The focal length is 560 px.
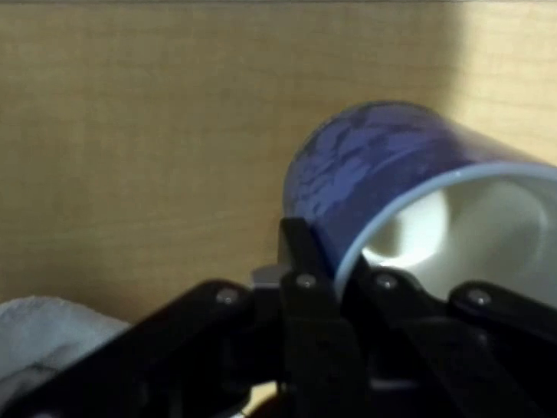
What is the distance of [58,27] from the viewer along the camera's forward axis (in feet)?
0.672

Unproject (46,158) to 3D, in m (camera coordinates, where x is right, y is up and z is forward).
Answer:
(-0.095, 0.021, 0.221)

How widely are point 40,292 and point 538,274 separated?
19.4 centimetres

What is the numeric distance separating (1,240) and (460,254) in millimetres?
183

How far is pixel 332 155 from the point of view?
17.6cm

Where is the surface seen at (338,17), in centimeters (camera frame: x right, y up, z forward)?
(2.4, 7.7, 22.9)

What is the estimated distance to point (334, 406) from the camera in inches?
3.29

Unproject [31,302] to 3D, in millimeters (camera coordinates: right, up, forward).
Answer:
(-97, -37, 212)

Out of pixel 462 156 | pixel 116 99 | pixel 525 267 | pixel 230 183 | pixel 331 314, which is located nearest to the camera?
pixel 331 314

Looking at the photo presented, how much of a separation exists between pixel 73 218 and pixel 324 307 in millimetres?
151

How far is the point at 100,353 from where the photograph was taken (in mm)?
99

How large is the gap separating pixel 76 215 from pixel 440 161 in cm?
15.4

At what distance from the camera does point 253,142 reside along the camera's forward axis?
0.240m

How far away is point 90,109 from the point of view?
21.8 centimetres

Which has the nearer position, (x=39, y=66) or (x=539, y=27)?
(x=39, y=66)

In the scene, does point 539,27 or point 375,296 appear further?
point 539,27

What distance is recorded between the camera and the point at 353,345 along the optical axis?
10.0 cm

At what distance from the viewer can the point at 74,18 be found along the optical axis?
205 mm

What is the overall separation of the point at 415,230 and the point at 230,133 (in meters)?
0.083

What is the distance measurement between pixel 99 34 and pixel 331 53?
0.307 ft

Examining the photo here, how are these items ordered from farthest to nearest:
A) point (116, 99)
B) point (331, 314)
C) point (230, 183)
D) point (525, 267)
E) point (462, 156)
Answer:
point (230, 183), point (116, 99), point (525, 267), point (462, 156), point (331, 314)

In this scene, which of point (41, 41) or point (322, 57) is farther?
point (322, 57)

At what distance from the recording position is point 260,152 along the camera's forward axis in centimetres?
24.2
